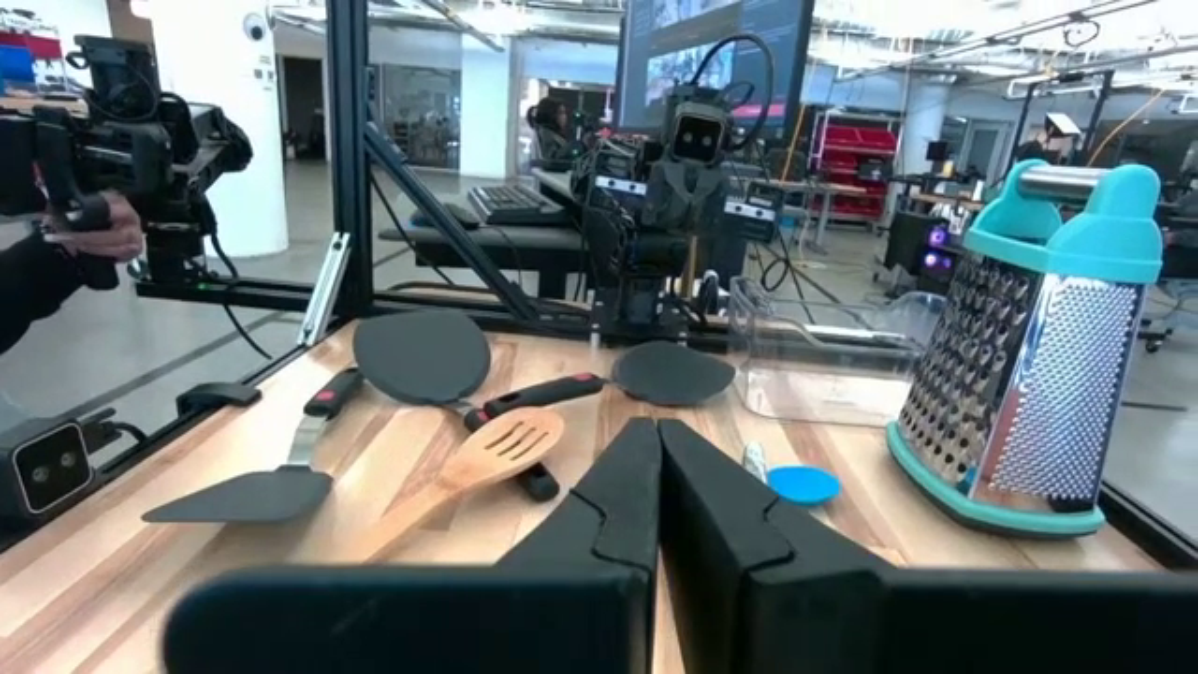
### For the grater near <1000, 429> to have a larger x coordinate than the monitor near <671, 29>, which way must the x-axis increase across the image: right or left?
Right.

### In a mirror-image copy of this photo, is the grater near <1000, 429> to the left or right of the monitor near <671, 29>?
Left.

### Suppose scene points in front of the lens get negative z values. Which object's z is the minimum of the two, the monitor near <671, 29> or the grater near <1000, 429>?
The monitor.

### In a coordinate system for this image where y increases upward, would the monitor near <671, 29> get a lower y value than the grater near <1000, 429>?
No.

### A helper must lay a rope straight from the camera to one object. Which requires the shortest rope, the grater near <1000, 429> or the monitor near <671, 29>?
The grater.

